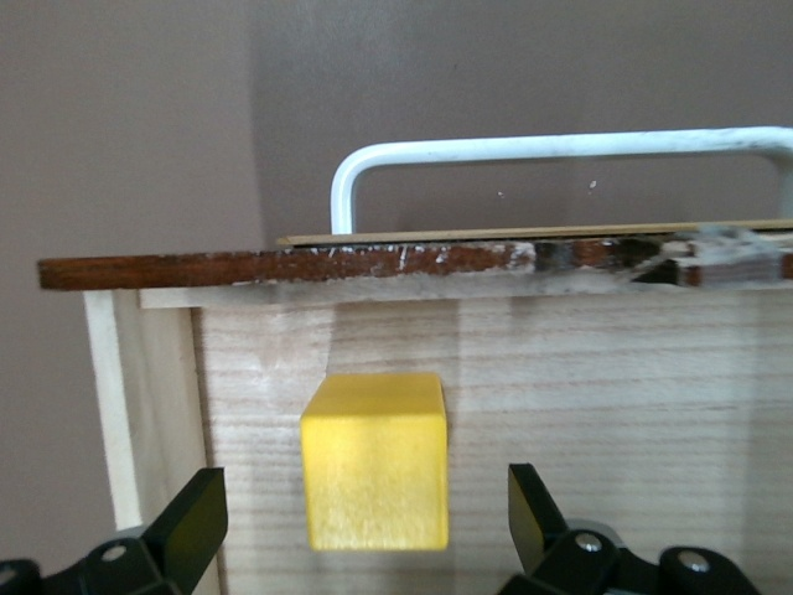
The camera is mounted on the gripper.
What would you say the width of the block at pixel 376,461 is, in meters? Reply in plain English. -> The width across the block at pixel 376,461 works out to 0.048 meters.
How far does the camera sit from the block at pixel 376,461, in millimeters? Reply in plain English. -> Along the camera's viewing axis, the block at pixel 376,461 is 157 millimeters out.
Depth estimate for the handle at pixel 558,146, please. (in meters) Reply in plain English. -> In camera coordinates, the handle at pixel 558,146 has a depth of 0.157 meters.
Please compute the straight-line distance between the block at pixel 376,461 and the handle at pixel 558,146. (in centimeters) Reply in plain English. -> The distance separating the block at pixel 376,461 and the handle at pixel 558,146 is roughly 11.9 centimeters.
